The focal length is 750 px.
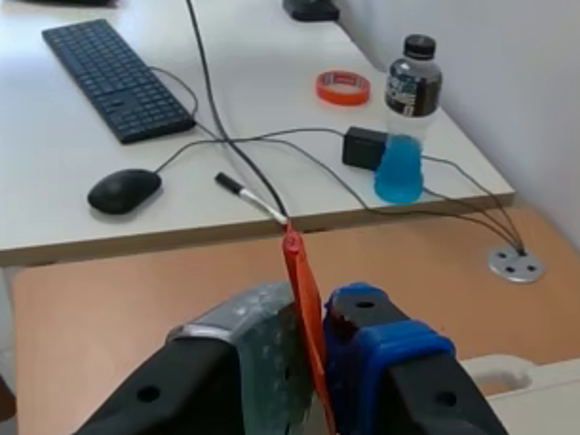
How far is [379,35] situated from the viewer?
1481mm

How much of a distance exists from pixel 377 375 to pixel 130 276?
78.9 cm

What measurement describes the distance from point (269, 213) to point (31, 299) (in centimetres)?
29.4

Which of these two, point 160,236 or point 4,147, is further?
point 4,147

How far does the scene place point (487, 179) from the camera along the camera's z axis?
3.455 ft

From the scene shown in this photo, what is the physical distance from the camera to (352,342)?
0.109 metres

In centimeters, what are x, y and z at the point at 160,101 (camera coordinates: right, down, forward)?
(-18.6, -16.7, 114.9)

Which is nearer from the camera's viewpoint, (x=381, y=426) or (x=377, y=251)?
(x=381, y=426)

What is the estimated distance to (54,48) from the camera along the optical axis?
4.220 feet

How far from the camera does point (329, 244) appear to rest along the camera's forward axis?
0.933 m

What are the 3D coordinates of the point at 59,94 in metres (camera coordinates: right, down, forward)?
(-0.338, -0.181, 1.186)

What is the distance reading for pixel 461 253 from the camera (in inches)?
36.62

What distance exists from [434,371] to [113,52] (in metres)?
1.250

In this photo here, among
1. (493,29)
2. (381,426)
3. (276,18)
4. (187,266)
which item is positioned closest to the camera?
(381,426)

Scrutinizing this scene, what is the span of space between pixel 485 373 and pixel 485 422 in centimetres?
42.3

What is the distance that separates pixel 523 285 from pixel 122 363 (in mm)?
473

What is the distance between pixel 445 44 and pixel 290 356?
3.895 feet

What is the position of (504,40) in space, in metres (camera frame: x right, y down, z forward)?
(0.309, -0.255, 1.069)

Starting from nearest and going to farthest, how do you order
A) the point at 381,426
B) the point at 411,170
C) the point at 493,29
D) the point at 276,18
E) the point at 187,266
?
the point at 381,426 → the point at 187,266 → the point at 411,170 → the point at 493,29 → the point at 276,18

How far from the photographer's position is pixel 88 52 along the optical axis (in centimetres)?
127.2

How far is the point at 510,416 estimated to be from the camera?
17.38 inches

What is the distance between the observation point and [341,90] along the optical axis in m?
1.229

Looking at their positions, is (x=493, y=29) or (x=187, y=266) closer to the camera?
(x=187, y=266)
